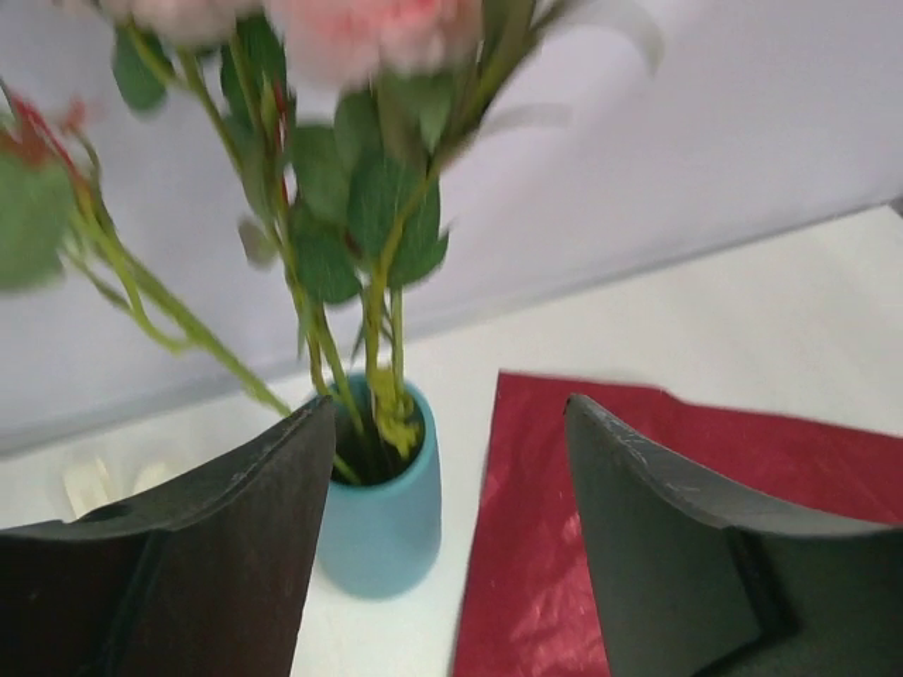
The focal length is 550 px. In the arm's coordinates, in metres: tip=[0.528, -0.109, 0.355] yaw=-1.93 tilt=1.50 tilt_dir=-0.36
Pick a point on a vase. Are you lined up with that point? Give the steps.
Vase: pixel (381, 535)
Going straight down, the gripper lands at: (436, 616)
Offset right in the image ≈ -0.031 m
Offset up in the image ≈ 0.015 m
Image right, in the arm's axes = (cos(yaw), sin(yaw)) = (cos(-1.93), sin(-1.93)) = (-0.352, -0.936)
Image up, in the arm's axes = (-sin(yaw), cos(yaw)) = (0.936, -0.352)
Move = offset right × image right + offset up × image up = -0.031 × (-0.352, -0.936) + 0.015 × (0.936, -0.352) = (0.025, 0.024) m
Goal = tip + move = (0.528, -0.109) + (0.025, 0.024) = (0.553, -0.085) m
Distance to move = √(0.025² + 0.024²) = 0.035 m
Lined up (within 0.02 m)? 0.035 ≥ 0.02, so no
